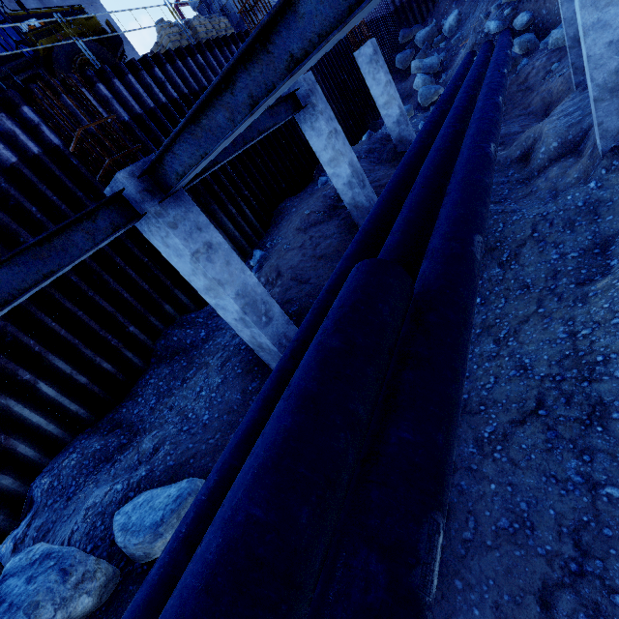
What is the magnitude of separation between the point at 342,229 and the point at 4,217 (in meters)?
7.61

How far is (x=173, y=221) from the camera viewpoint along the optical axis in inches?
163

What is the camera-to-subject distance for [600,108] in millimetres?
5160

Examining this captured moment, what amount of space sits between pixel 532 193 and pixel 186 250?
24.5 ft

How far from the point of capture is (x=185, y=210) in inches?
169

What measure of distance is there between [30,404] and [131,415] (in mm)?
1815

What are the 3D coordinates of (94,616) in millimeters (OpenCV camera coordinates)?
(-2592, 3699, 3729)

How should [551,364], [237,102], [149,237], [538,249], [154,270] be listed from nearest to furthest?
[237,102], [551,364], [149,237], [538,249], [154,270]

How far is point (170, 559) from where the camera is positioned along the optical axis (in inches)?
102

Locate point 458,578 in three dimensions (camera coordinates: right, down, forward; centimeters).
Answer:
(135, 243, 279)

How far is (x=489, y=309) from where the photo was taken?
5629 mm

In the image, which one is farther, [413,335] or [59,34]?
[59,34]

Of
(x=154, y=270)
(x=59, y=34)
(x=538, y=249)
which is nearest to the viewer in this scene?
(x=538, y=249)

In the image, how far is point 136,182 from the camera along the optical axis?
388cm

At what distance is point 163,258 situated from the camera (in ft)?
27.8

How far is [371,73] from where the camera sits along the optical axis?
10.3 metres

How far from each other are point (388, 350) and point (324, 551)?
1.40m

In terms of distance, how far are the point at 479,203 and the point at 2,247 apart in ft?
28.5

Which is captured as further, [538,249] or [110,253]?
[110,253]

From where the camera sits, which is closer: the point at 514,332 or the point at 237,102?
the point at 237,102

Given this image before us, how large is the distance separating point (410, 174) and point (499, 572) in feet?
23.1

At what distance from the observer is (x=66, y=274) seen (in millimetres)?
6840

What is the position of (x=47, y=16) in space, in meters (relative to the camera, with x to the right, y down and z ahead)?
(-8.52, -9.53, 10.08)
